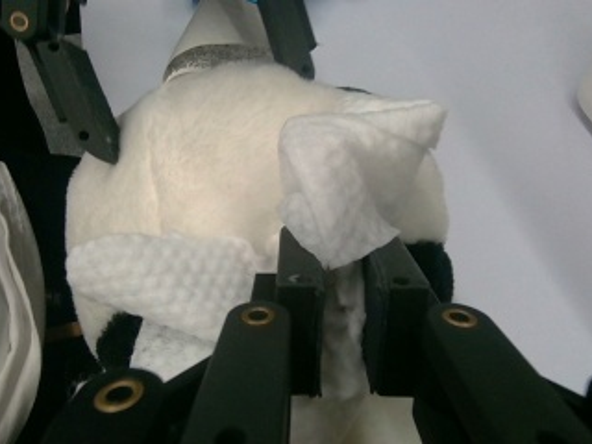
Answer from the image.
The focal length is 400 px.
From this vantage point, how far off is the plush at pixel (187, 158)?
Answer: Close to 12.4 centimeters.
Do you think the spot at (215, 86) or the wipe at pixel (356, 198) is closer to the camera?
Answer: Closer: the wipe at pixel (356, 198)
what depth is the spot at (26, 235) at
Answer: 32.5 centimeters or so.
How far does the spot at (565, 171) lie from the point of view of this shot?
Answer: Depth: 27.1 centimeters.
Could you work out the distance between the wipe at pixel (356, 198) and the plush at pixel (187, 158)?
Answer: Best guess: 6.3 centimeters.
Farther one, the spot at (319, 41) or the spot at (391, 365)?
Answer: Probably the spot at (319, 41).
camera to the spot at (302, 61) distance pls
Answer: It's about 14.0 centimeters away.
